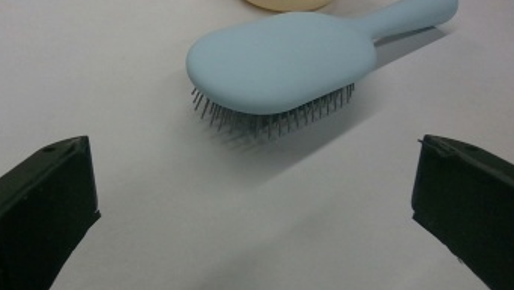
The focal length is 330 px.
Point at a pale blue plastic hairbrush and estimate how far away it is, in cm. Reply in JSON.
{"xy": [278, 67], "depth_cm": 17.9}
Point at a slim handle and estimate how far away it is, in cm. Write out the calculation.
Pixel: (425, 9)
Edge pixels: (401, 0), (413, 30)
Span in pixels = √((413 - 401)² + (30 - 0)²) = 32 px
True span ≈ 2.4 cm
Distance from the camera = focal length × true span / span in pixels = 330 × 2.4 / 32 = 24.8 cm
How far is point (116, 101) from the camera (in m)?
0.209
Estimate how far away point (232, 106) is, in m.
0.167
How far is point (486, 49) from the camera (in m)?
0.256
